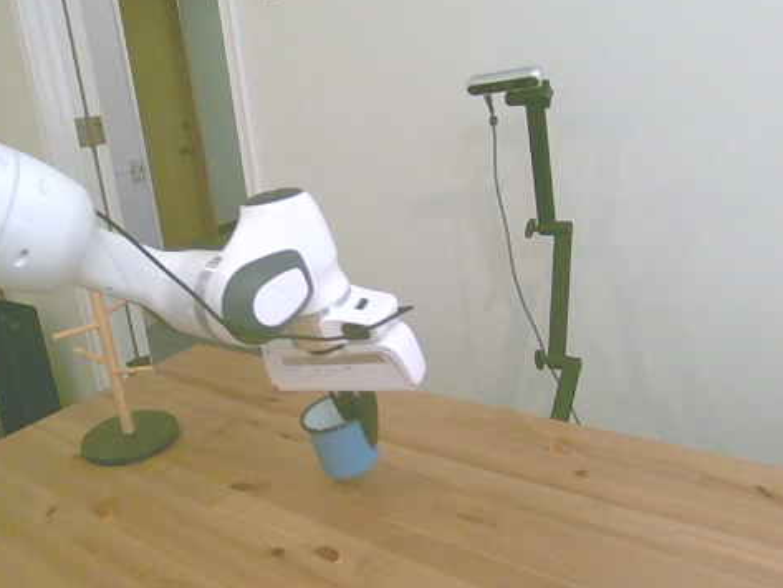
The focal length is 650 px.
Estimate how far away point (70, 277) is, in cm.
52.9
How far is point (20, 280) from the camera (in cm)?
50.3
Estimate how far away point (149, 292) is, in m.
0.693
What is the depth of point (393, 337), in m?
0.708
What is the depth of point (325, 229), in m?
0.697
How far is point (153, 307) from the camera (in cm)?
70.7
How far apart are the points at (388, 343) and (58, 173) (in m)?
0.374
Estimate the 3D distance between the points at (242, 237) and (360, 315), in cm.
15.4
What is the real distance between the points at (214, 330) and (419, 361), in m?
0.231
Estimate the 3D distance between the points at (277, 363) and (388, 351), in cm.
15.4
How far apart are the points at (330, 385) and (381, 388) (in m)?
0.066
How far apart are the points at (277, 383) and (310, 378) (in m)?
0.052
